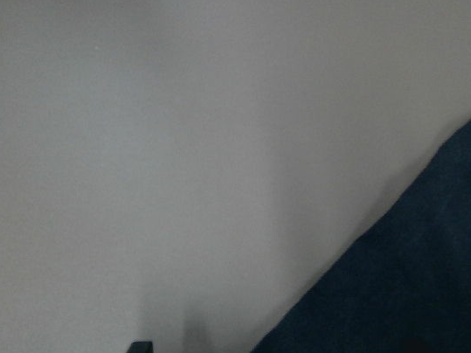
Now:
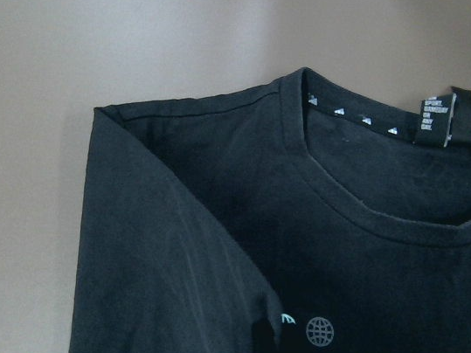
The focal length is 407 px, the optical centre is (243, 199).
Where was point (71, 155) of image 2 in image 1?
[358, 194]
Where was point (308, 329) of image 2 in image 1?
out of view
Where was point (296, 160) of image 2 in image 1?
out of view
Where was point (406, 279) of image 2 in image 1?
out of view
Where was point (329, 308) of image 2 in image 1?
out of view
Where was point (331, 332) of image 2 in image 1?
out of view
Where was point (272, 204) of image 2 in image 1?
out of view
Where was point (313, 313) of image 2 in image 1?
out of view
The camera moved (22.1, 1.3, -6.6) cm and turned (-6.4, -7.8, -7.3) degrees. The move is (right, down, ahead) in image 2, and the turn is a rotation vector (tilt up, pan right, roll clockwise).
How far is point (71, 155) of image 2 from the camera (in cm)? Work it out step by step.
Same point in image 1: (358, 194)
Lens distortion: small
With the camera's turn undone = (358, 194) rotated by (6.4, 7.8, 7.3) degrees = (424, 166)
Parallax in x = 424 − 71 = 353 px
Pixels from centre = 424 − 243 = 181 px
Depth = (focal length × move right − pixels from centre × move ahead) ÷ parallax = (407 × 22.1 − 181 × (-6.6)) ÷ 353 = (8994.7 − (-1194.6)) ÷ 353 = 10189.3 ÷ 353 = 28.9 cm
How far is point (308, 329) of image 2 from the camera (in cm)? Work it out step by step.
Same point in image 1: out of view, so can't triangulate
Estimated depth ≈ 23.4 cm
